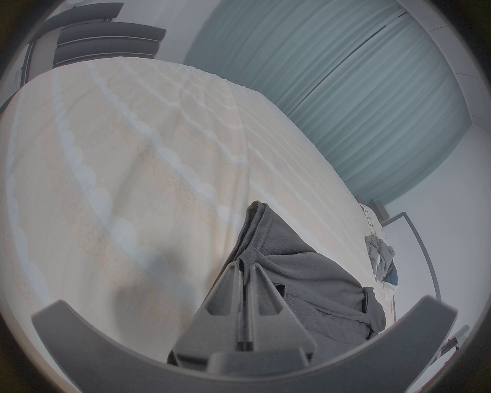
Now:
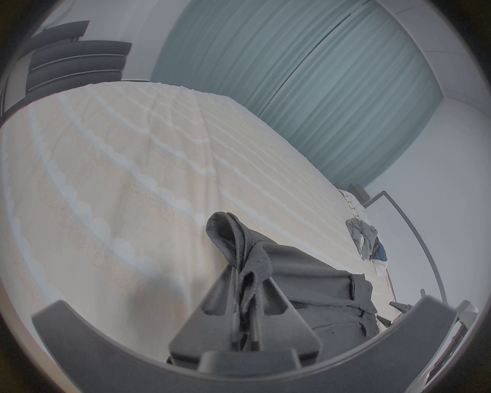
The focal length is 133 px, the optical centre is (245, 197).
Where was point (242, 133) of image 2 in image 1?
[274, 128]
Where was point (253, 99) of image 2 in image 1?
[284, 98]
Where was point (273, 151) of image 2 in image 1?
[303, 153]
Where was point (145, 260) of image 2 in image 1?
[150, 252]
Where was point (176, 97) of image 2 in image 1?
[210, 82]
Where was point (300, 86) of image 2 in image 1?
[334, 91]
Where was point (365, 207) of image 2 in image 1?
[383, 226]
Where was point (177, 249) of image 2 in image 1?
[194, 244]
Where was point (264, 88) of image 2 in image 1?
[297, 89]
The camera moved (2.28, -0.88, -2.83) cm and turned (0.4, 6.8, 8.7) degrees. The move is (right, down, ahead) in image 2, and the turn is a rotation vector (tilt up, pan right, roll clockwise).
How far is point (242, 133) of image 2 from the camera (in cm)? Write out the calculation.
Match in image 1: (274, 128)
Lens distortion: too large to triangulate
Depth by eye ≈ 47.0 cm
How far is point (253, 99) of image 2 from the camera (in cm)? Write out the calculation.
Match in image 1: (284, 98)
Lens distortion: too large to triangulate
Depth by eye ≈ 121.9 cm
